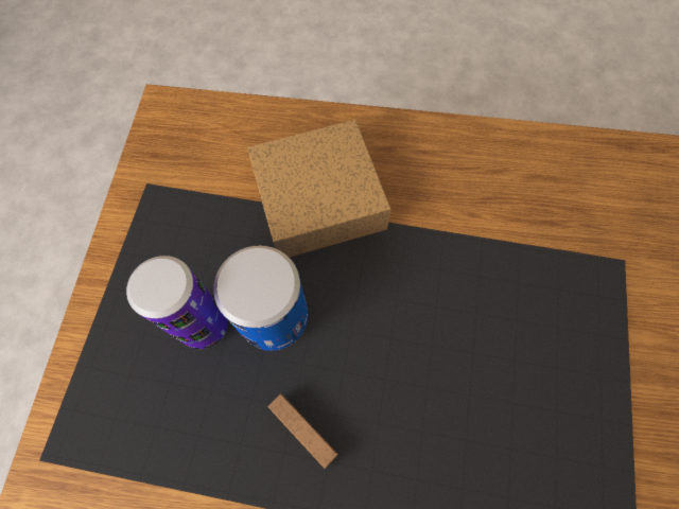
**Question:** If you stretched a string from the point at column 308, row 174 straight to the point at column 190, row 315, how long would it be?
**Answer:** 0.201 metres

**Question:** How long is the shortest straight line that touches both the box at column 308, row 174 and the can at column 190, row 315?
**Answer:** 0.080 metres

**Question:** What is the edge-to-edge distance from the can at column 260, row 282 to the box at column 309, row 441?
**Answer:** 0.046 metres

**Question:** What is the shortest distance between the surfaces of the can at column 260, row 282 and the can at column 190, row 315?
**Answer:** 0.011 metres

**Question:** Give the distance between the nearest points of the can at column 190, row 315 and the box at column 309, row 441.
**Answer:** 0.088 metres

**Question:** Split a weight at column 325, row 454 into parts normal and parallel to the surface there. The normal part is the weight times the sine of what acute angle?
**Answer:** 90°

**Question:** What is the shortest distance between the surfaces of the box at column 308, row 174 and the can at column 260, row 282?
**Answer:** 0.028 metres

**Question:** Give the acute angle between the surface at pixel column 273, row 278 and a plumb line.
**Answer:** 90°

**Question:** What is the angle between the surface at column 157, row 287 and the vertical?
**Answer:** 90°

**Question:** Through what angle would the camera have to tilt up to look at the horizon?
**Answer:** 68°

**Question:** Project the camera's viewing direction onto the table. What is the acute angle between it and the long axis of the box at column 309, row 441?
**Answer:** 44°

